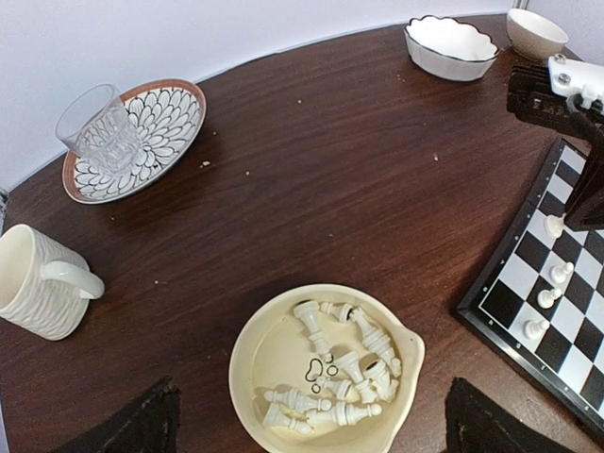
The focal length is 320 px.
The range from the camera to the cream bowl at (247, 352) is 21.8 centimetres.
The spot at pixel (573, 199) lies at roughly 17.9 centimetres from the camera.
From the spot at pixel (573, 199) to the cream bowl at (247, 352) it is 26.8 centimetres.
Along the camera's viewing axis, the spot at pixel (183, 256) is 28.6 centimetres out.
Between the spot at pixel (163, 372) and the spot at pixel (183, 428), the distance is 5.2 centimetres.
